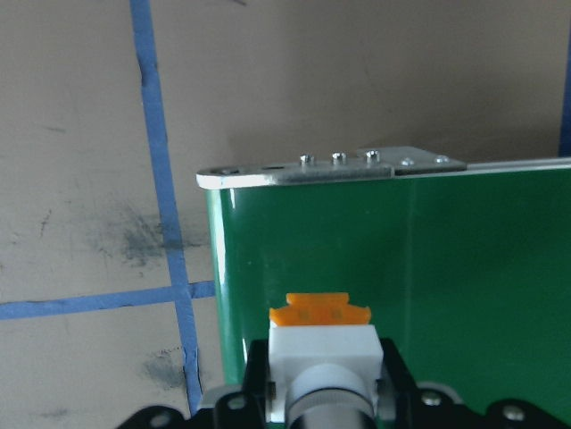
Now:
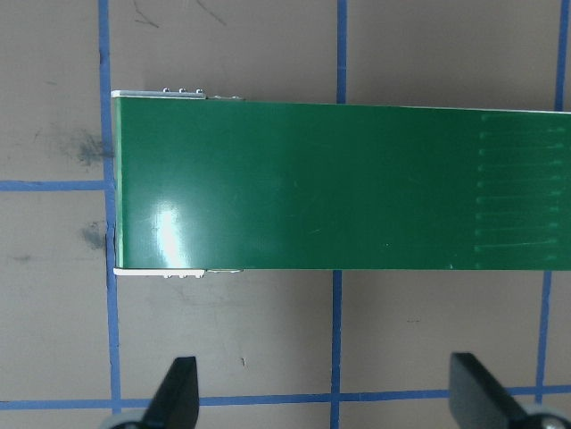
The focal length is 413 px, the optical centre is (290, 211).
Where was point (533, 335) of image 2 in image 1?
out of view
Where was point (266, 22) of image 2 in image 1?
out of view
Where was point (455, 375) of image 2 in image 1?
on the gripper
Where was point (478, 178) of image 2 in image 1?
out of view
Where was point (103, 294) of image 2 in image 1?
out of view
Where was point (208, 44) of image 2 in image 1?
[339, 32]
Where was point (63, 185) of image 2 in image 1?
[104, 300]
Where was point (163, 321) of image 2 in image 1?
out of view
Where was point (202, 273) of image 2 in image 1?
out of view
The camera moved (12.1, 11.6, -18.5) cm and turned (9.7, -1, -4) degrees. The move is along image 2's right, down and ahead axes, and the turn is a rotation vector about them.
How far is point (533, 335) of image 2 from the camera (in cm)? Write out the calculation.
Same point in image 1: out of view, so can't triangulate
Depth by eye ≈ 47.6 cm
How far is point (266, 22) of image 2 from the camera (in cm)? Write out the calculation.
Same point in image 1: out of view, so can't triangulate
Depth by eye ≈ 42.5 cm
